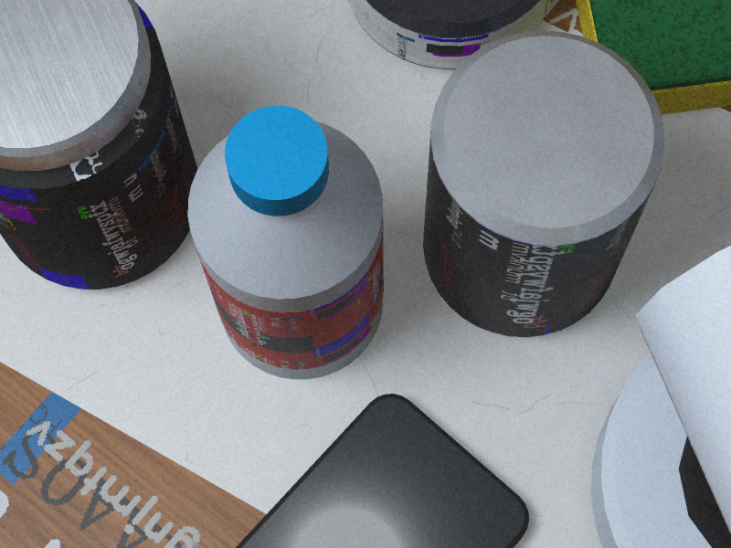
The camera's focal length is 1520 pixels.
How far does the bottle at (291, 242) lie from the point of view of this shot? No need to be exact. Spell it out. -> Four hundred sixty millimetres
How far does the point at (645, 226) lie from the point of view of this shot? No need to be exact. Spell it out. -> Five hundred eighty-five millimetres
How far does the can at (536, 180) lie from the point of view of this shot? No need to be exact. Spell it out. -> Four hundred seventy-three millimetres
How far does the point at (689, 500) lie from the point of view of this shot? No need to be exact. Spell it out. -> Five hundred nine millimetres
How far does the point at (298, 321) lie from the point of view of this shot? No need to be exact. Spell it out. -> Four hundred ninety-six millimetres
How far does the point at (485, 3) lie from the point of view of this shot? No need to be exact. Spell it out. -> Five hundred seventy-seven millimetres
